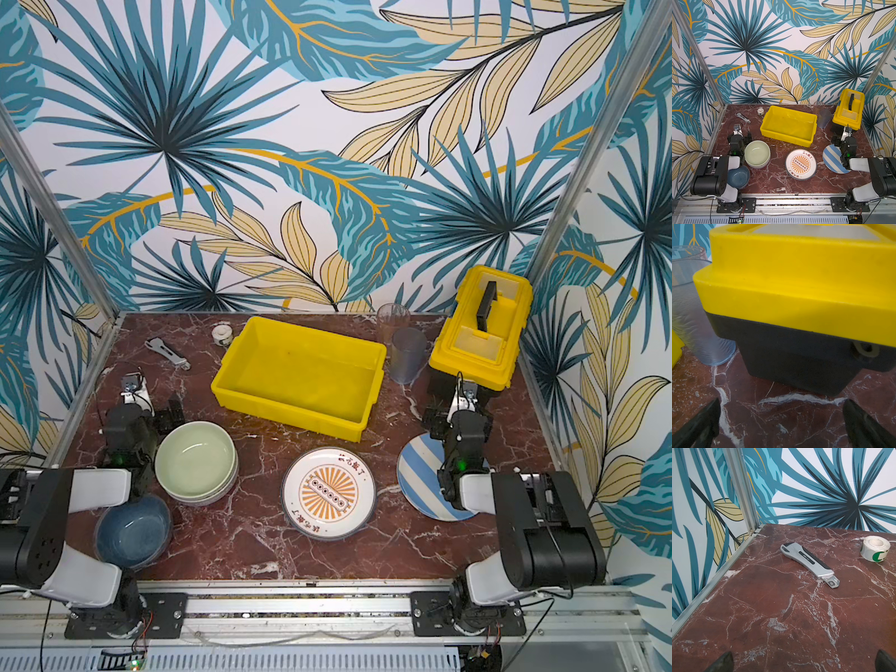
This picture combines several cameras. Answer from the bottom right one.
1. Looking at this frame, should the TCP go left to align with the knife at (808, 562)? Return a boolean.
false
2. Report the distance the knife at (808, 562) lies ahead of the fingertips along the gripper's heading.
0.207 m
